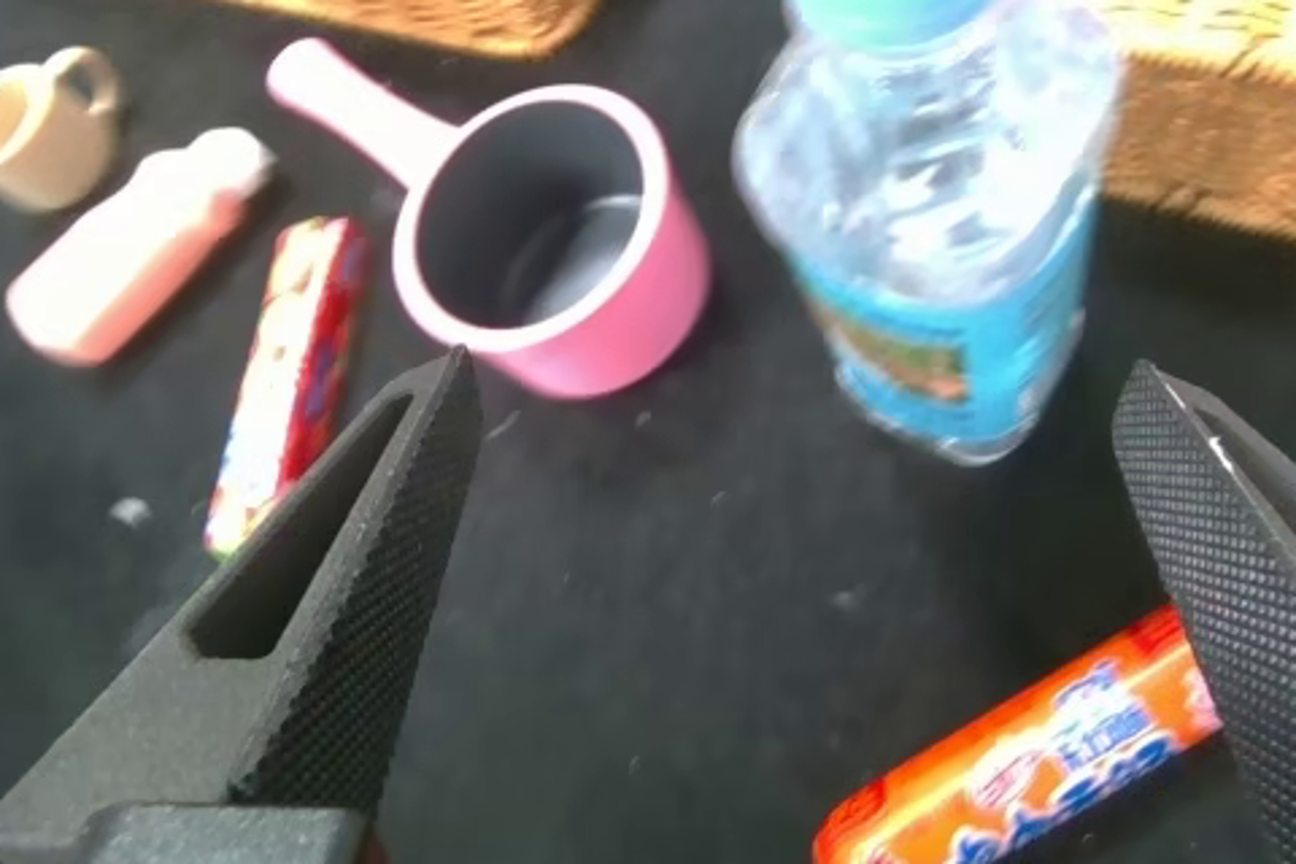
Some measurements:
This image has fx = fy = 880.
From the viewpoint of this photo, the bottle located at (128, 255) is 354 mm away.
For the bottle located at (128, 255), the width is 45 mm.
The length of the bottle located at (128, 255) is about 122 mm.
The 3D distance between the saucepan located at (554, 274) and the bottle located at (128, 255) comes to 187 mm.
